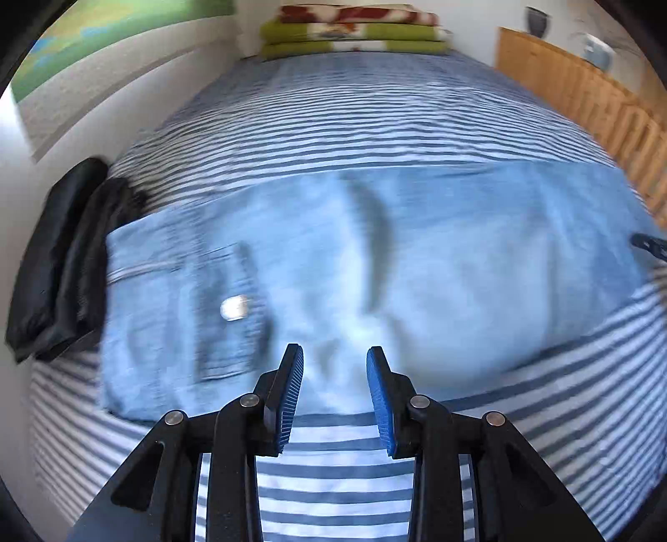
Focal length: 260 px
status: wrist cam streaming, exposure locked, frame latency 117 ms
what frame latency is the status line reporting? 117 ms
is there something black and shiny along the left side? yes, a black bundle
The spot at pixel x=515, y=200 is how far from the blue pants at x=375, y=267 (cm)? 18.8 centimetres
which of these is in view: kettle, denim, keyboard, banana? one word denim
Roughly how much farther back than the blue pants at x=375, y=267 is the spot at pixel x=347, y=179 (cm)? 4.4 centimetres
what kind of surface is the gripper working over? a bed with a striped sheet
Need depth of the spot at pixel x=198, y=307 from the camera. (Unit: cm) 19.3 centimetres
